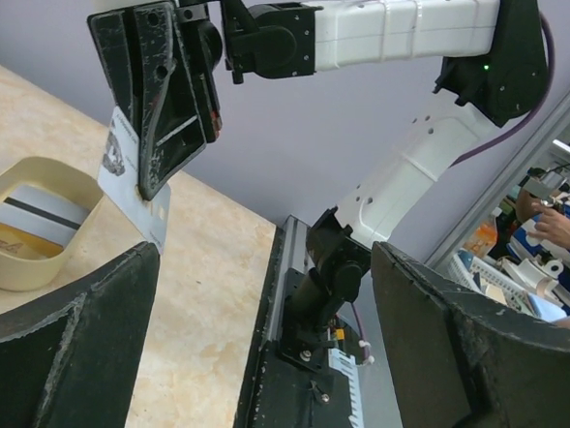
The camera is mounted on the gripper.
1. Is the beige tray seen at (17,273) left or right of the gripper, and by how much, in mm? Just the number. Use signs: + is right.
-214
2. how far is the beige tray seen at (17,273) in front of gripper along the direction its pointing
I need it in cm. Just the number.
10
